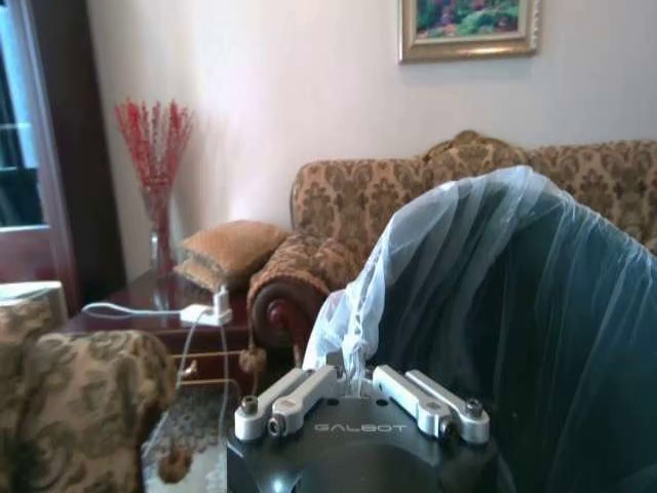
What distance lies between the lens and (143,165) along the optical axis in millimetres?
1800

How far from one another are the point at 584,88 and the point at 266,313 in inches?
82.61

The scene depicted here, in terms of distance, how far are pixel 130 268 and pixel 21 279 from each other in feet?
1.700

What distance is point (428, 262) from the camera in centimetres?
21.9

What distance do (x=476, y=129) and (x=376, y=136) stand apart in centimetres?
60.8

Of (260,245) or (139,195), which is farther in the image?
(139,195)

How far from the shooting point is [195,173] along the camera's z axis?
204.0 cm

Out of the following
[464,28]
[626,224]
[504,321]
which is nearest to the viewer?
[504,321]

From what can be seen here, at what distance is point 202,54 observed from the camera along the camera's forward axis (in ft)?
6.367

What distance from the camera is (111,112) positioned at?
198.2 cm

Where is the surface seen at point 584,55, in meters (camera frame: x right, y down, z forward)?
(1.482, -0.847, 1.949)

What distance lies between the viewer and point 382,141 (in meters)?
2.017

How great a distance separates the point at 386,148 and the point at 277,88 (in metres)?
0.700

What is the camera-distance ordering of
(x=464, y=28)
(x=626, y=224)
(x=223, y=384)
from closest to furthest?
1. (x=223, y=384)
2. (x=626, y=224)
3. (x=464, y=28)

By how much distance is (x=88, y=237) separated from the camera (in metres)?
1.822

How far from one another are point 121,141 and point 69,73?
0.353 metres

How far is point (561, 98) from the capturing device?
1982 millimetres

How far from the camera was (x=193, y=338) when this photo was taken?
131.2 cm

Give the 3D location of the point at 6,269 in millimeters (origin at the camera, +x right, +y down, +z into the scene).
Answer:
(-1682, 83, 1718)

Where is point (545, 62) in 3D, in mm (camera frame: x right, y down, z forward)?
(1256, -822, 1954)

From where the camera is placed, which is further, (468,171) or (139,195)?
(139,195)

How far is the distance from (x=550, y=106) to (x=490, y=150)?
1.819ft

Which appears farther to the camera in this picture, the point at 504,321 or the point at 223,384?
the point at 223,384
